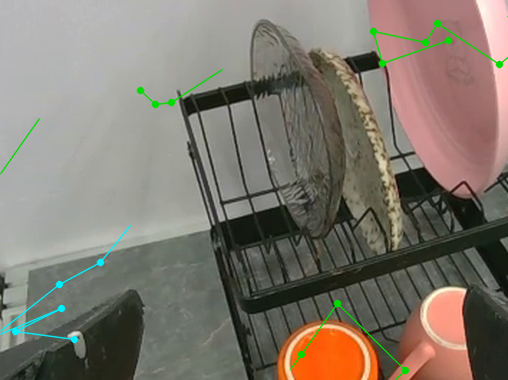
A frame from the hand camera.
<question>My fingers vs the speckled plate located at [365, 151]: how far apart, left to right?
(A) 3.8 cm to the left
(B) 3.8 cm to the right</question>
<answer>B</answer>
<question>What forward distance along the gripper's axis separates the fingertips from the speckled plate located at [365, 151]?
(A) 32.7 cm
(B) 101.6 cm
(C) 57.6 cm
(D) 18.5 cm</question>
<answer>D</answer>
